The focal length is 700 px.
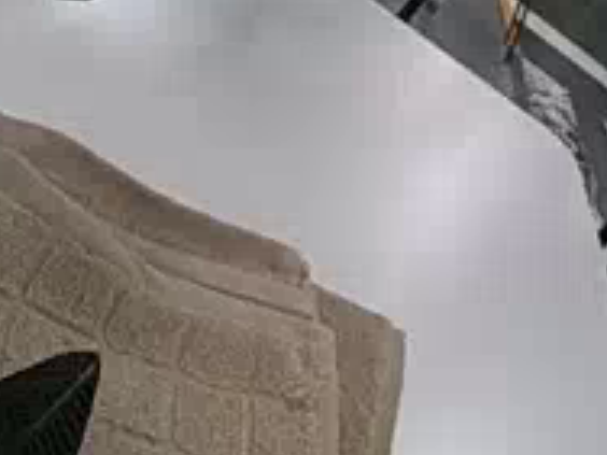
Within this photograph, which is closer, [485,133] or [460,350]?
[460,350]

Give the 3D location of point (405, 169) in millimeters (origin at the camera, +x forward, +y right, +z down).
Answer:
(525, 78, -44)

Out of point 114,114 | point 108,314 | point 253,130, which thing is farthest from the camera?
point 253,130

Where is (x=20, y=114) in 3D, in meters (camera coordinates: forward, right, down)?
(0.345, -0.134, -0.055)

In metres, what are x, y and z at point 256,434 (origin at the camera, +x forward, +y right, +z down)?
(0.278, -0.017, 0.079)

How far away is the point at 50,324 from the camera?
263 millimetres

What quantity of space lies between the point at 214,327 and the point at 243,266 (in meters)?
0.045

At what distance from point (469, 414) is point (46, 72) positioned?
289 millimetres

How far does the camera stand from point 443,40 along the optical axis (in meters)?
3.565

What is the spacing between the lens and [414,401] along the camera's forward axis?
14.34 inches

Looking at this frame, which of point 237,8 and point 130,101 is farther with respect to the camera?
point 237,8

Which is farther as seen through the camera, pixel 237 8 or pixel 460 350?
pixel 237 8

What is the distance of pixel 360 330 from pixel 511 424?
12.0 centimetres

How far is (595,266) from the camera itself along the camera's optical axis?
0.607m

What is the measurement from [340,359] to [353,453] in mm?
44

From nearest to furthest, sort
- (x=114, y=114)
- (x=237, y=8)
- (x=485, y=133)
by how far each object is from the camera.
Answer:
(x=114, y=114), (x=237, y=8), (x=485, y=133)

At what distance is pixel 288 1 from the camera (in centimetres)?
61.6

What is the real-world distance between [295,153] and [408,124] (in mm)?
163

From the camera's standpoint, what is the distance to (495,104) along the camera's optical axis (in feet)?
2.459

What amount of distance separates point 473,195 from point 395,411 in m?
0.275

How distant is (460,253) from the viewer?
49.0cm

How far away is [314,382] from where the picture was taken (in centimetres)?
30.5

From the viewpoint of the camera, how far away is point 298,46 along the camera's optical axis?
1.849 feet
